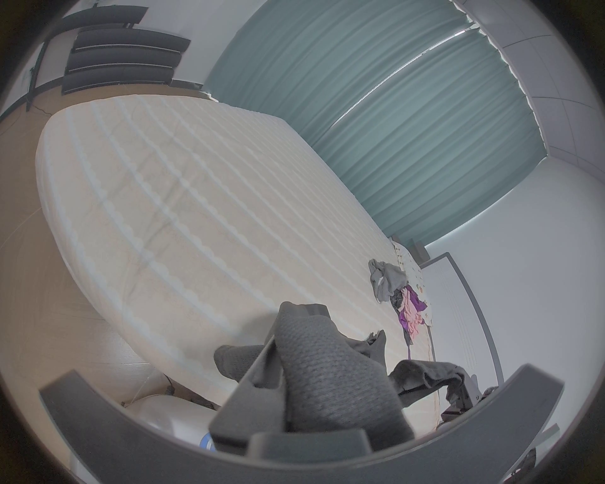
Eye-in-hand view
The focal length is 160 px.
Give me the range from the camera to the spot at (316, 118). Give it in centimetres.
133.9 cm
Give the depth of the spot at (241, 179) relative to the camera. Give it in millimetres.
408 mm
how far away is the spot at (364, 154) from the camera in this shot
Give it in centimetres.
140.0 cm
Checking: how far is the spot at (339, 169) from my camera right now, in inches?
60.9 in
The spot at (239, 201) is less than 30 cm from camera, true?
nope
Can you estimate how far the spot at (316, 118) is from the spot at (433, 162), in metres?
1.214 m
